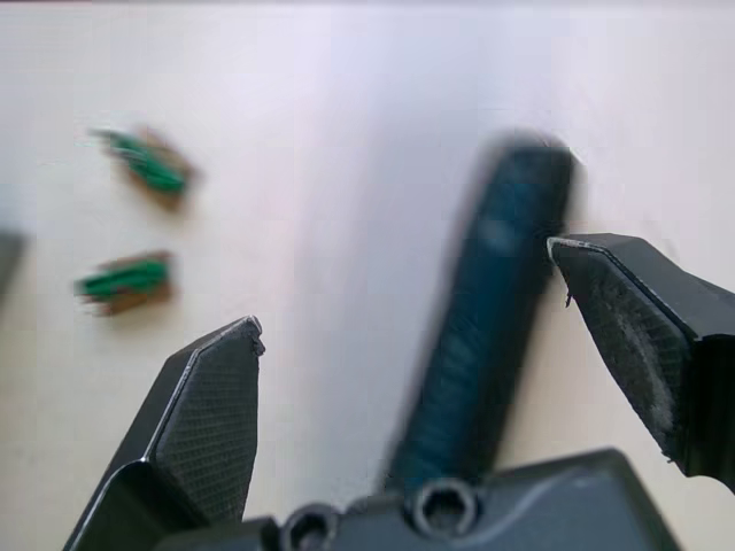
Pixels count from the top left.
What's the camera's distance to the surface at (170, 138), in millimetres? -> around 203 mm
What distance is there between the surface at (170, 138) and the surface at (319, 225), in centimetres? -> around 8.1 cm
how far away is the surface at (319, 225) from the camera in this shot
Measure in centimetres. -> around 19.0 cm
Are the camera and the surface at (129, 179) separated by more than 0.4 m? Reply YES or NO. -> NO
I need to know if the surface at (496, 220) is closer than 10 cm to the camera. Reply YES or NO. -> NO
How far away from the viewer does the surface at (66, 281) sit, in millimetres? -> around 200 mm
